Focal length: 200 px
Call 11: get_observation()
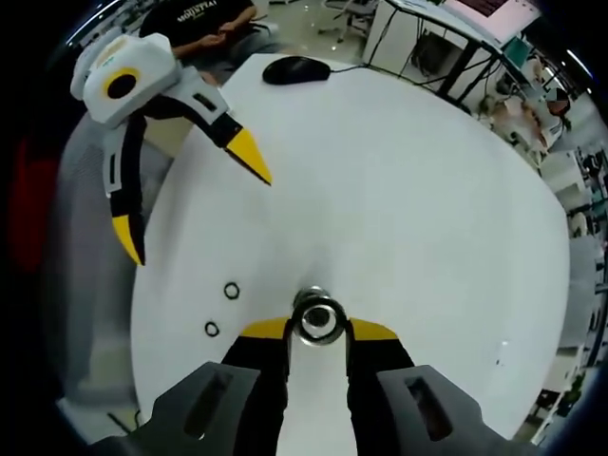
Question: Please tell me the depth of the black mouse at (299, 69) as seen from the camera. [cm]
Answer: Around 24.0 cm.

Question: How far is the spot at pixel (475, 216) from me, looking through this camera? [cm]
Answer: Around 22.7 cm.

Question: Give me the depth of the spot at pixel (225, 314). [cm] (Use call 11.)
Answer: Around 19.0 cm.

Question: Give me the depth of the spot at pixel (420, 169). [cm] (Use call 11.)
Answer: Around 23.5 cm.

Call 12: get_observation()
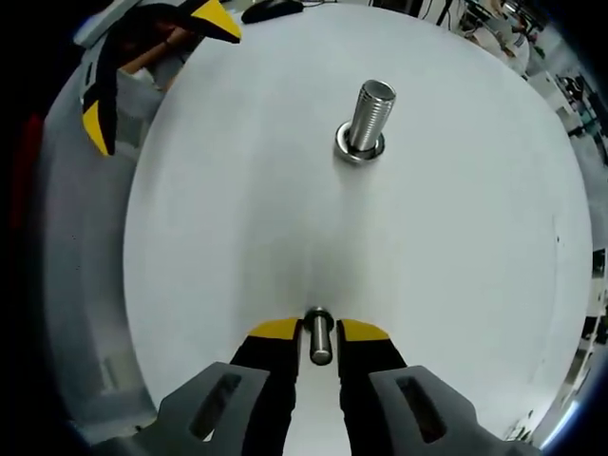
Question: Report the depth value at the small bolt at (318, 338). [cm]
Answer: Around 9.8 cm.

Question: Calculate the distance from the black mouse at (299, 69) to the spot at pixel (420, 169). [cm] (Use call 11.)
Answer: Around 23.7 cm.

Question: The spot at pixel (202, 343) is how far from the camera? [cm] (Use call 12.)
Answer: Around 13.1 cm.

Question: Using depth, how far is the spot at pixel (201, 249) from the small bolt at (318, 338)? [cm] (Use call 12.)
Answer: Around 10.8 cm.

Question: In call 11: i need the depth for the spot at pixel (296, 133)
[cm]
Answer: Around 23.8 cm.

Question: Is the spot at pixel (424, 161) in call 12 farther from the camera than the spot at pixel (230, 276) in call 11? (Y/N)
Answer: N.

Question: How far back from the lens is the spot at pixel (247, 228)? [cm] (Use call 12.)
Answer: Around 14.1 cm.

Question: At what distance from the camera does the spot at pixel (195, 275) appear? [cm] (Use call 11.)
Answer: Around 19.6 cm.

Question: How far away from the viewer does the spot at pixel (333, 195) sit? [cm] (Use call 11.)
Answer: Around 22.1 cm.

